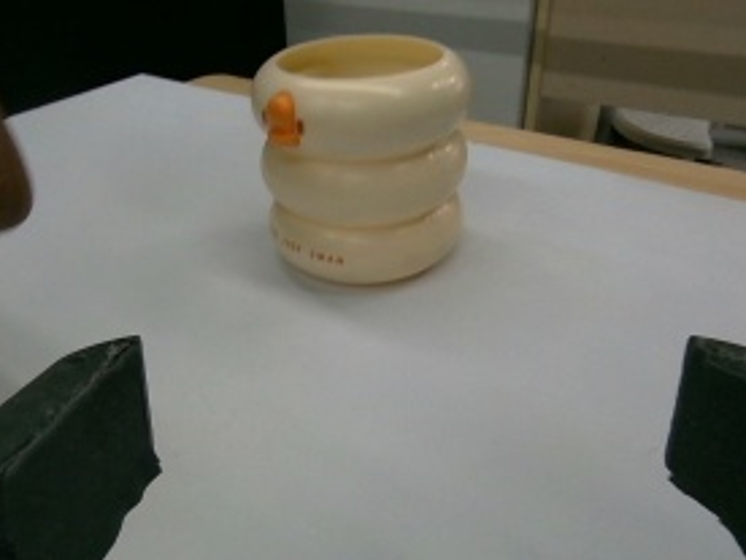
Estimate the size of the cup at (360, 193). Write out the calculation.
True size ≈ 12.6 cm
Edges: (360, 36), (360, 282)
Size in pixels = 282 - 36 = 246 px
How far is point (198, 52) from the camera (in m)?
1.146
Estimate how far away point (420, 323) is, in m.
0.272
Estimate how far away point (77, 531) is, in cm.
7.1
